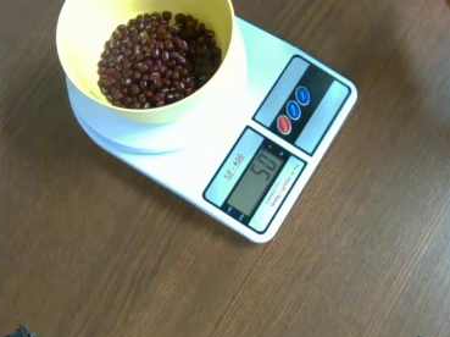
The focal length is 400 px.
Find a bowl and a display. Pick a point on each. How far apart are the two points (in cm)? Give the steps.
Bowl: at (90, 17), depth ≈ 28.3 cm
Display: at (250, 189), depth ≈ 30.3 cm
Gap in the image plane ≈ 16.9 cm
Depth gap = 30.3 - 28.3 = 2.0 cm
Straight-line distance = √(gap in the image plane² + depth gap²) = √(16.9² + 2.0²) = 17.0 cm
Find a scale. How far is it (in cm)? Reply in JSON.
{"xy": [233, 156], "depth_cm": 30.5}
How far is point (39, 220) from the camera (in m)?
0.326
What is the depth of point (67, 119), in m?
0.344
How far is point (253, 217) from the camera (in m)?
0.299
